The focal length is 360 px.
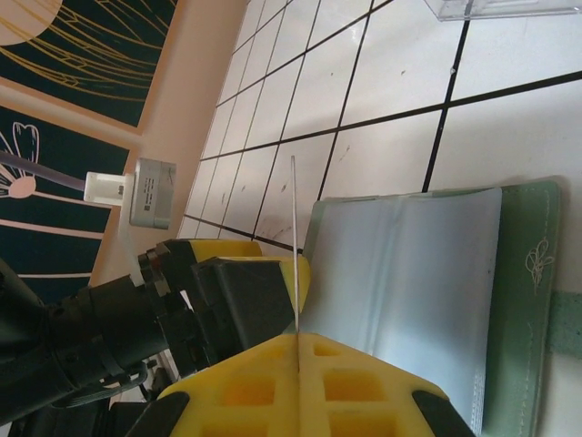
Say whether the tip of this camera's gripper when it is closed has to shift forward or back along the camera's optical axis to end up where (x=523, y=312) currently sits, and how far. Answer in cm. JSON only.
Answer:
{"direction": "forward", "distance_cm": 4.1}

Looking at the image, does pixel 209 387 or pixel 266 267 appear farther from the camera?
pixel 266 267

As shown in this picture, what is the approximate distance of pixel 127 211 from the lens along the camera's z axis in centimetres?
21.2

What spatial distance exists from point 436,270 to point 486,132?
70 mm

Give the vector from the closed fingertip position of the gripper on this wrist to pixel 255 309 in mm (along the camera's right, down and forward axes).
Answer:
(-21, 13, 106)

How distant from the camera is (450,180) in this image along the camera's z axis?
0.18 metres

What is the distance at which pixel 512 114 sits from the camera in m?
0.16

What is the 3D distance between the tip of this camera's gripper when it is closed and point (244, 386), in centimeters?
2.5

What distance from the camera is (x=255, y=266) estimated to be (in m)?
0.20

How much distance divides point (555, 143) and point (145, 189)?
0.676ft

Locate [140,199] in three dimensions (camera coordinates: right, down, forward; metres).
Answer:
(-0.089, -0.013, 0.213)

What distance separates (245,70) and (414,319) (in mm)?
483

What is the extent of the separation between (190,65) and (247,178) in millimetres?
383

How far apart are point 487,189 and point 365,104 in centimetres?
12.9

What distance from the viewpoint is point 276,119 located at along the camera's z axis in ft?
1.29

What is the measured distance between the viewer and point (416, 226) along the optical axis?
7.36 inches

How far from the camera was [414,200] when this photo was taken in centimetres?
19.0

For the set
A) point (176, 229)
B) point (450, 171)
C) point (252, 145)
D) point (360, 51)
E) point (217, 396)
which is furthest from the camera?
point (176, 229)

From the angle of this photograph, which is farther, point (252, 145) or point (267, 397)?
point (252, 145)

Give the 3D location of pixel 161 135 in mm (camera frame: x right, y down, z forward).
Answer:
(-239, -161, 661)

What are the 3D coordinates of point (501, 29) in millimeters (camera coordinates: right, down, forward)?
(106, -97, 179)

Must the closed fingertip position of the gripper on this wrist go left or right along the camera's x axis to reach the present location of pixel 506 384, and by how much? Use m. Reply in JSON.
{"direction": "right", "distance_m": 0.078}

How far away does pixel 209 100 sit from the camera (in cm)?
68.1

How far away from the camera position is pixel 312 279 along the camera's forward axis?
25.8 centimetres

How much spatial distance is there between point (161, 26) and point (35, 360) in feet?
2.08

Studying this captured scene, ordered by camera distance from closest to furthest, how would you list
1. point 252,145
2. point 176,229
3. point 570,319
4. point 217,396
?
point 217,396
point 570,319
point 252,145
point 176,229
